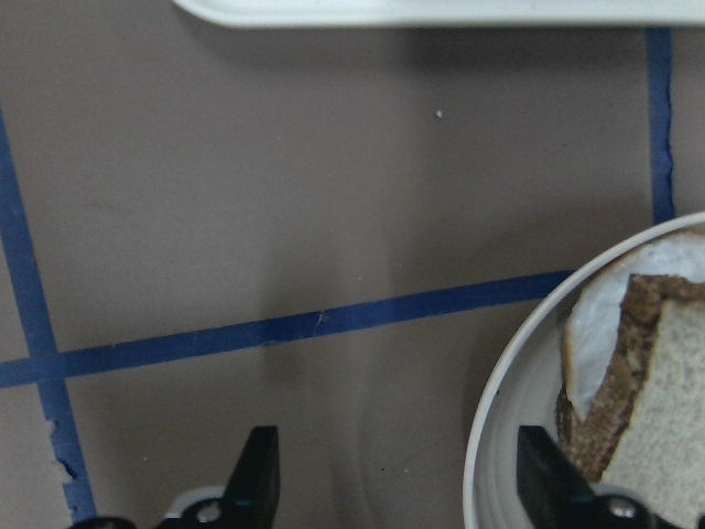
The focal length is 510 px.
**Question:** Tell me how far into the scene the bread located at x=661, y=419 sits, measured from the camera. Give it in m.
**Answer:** 0.156

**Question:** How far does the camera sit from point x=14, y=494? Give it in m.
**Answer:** 0.190

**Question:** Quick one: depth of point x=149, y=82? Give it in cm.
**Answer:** 17.1

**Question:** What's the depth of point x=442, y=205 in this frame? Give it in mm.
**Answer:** 189

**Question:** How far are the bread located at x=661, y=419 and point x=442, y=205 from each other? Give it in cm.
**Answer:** 9.8

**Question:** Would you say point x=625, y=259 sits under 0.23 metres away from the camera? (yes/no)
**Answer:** yes

